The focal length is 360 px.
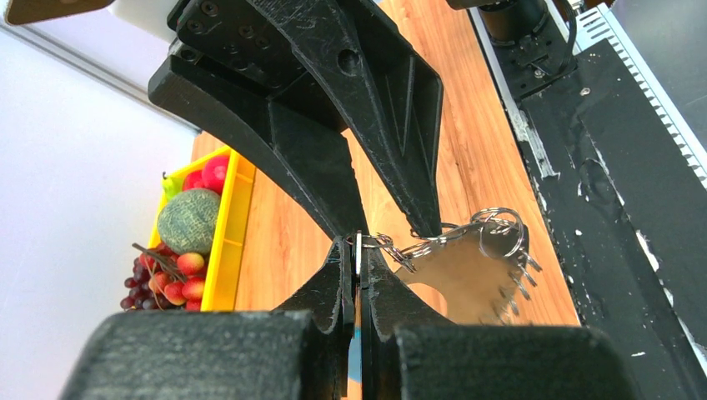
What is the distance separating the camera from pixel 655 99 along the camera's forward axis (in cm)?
32.8

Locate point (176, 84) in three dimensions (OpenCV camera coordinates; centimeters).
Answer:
(-7.0, -4.5, 13.6)

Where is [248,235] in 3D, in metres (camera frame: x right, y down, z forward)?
(-0.196, 0.057, 0.636)

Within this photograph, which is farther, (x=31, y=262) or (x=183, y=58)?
(x=31, y=262)

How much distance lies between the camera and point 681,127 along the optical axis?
0.309 metres

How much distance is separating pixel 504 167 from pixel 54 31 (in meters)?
0.883

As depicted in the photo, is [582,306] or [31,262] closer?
[582,306]

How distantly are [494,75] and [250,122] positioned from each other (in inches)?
15.08

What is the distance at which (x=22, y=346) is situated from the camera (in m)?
0.552

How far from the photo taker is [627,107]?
0.339 meters

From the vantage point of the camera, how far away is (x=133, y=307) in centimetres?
60.4

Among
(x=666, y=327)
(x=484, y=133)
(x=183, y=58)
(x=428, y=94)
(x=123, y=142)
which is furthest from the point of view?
(x=123, y=142)

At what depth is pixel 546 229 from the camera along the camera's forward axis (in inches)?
13.76

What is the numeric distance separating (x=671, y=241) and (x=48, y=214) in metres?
0.877

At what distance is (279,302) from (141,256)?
0.300 metres

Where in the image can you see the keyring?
(462, 279)

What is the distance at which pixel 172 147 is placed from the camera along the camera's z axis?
88.7 centimetres

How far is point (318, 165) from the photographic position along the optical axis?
17.4 centimetres
